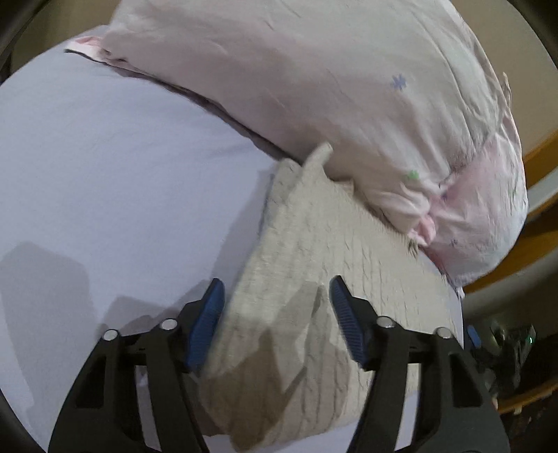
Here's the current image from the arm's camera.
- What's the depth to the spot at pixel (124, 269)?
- 3.0 in
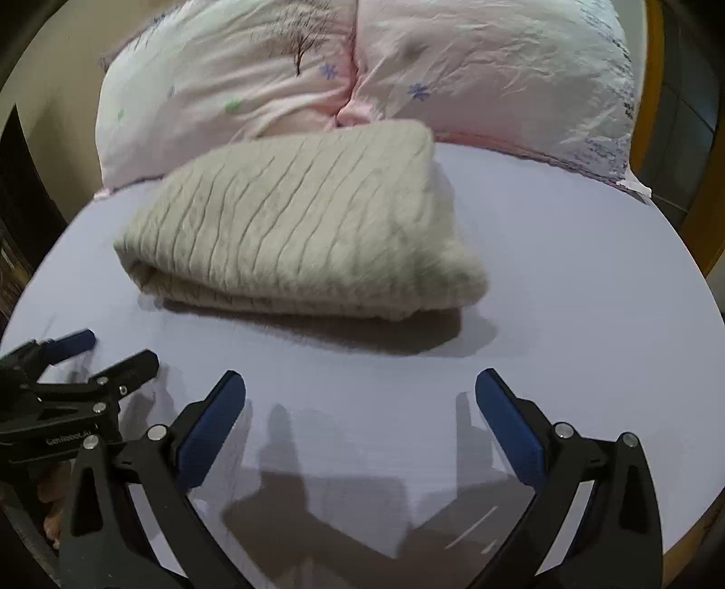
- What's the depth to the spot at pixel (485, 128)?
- 10.3 in
